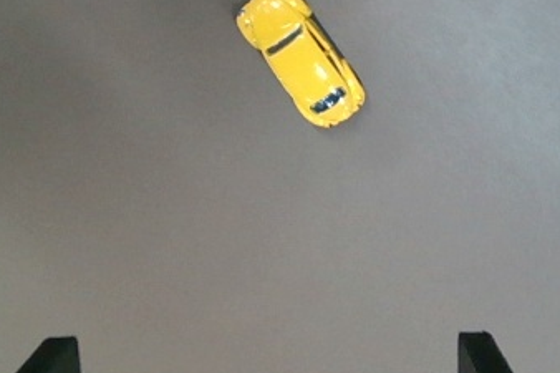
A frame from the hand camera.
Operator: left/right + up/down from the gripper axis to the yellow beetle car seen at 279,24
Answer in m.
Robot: Left 0.009 m; up 0.085 m.
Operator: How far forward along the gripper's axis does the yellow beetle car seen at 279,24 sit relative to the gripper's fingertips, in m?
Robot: 0.257 m.
